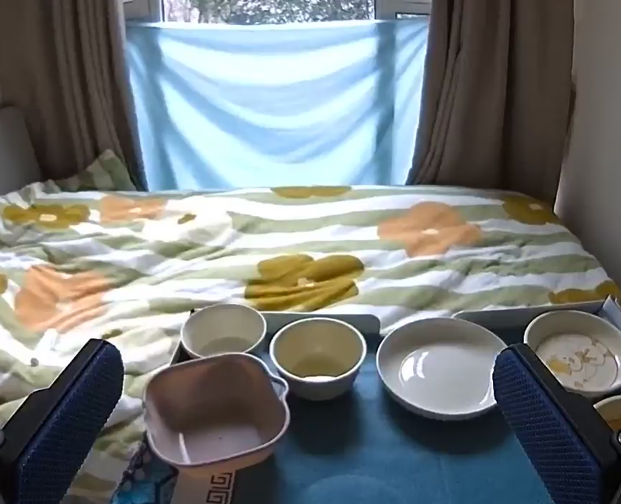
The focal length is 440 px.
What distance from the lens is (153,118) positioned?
163.1cm

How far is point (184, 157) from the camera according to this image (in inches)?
67.14

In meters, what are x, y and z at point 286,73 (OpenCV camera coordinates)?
(-0.091, -0.666, 1.547)

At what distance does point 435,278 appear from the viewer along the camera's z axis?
101.0 centimetres

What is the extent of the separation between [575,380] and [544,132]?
1.15 meters

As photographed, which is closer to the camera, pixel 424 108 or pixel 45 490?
pixel 45 490

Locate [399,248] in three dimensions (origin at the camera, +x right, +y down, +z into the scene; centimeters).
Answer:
(23.6, -1.0, 114.9)

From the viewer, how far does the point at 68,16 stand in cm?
127.1

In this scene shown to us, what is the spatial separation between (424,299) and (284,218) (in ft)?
1.70

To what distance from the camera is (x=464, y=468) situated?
0.41 meters

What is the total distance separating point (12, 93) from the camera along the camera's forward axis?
1.36 meters

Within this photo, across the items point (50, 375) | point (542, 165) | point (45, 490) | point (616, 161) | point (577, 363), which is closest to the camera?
point (45, 490)

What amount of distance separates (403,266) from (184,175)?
3.501 ft

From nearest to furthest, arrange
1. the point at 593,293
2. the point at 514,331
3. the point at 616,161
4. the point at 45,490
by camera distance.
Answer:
the point at 45,490 → the point at 514,331 → the point at 593,293 → the point at 616,161

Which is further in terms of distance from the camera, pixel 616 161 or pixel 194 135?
pixel 194 135

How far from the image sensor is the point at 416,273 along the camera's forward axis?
3.417 ft

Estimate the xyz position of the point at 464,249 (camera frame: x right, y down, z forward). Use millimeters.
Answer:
(410, -3, 1128)

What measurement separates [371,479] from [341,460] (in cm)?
3.9

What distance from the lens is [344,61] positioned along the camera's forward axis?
4.999ft

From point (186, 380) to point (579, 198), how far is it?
4.508 ft

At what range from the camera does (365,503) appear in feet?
1.26

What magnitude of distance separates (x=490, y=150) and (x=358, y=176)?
530 millimetres
